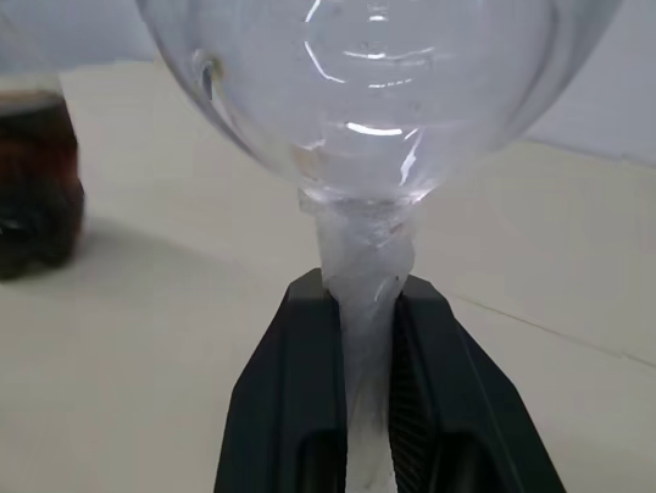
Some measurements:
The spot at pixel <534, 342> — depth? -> About 28.4 cm
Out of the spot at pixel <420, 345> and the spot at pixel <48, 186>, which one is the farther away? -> The spot at pixel <48, 186>
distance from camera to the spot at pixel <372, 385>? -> About 8.1 cm
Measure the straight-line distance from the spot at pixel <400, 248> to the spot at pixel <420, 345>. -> About 1.5 cm
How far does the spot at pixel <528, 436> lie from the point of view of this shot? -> About 6.3 cm
